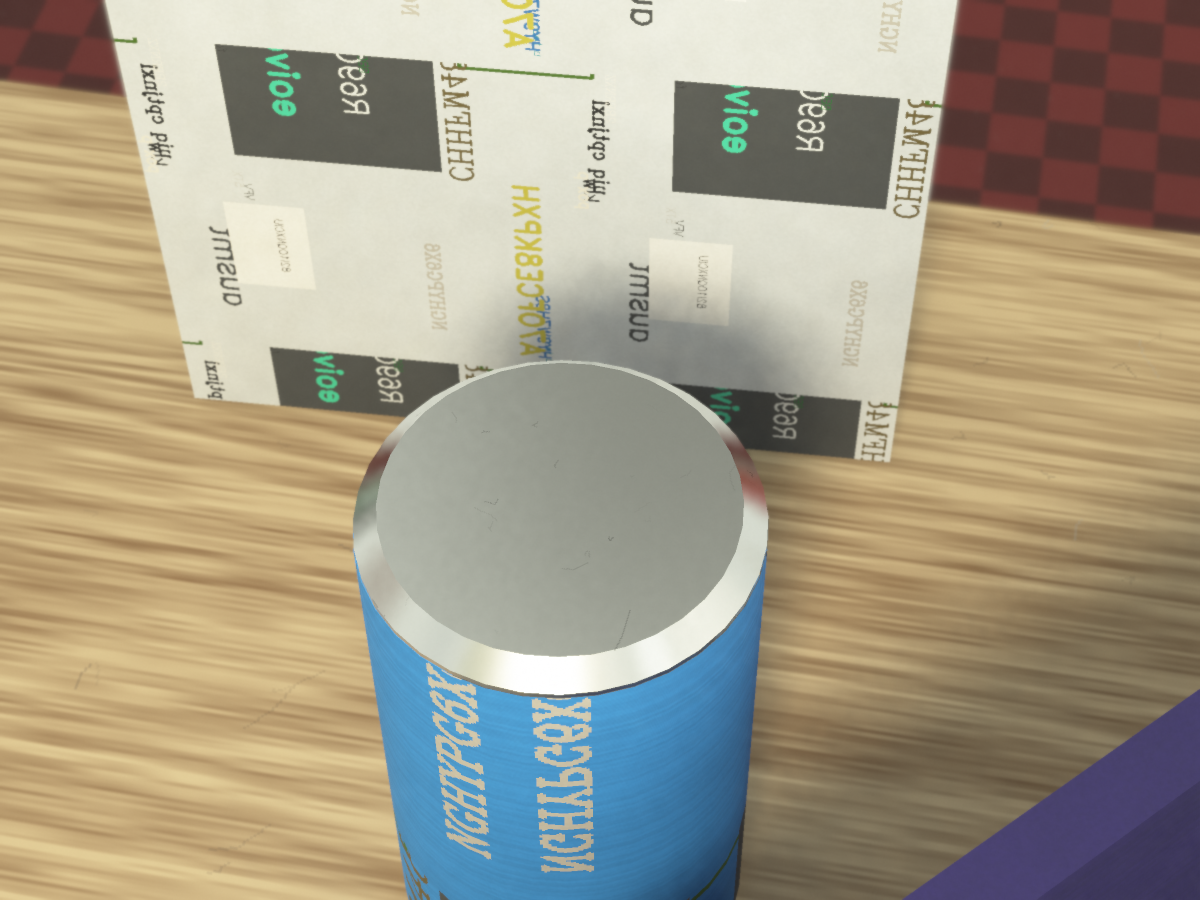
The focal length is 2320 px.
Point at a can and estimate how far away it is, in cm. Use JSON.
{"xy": [564, 636], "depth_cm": 34.9}
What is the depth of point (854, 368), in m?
0.50
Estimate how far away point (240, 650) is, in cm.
49.6
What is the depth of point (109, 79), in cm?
171.6
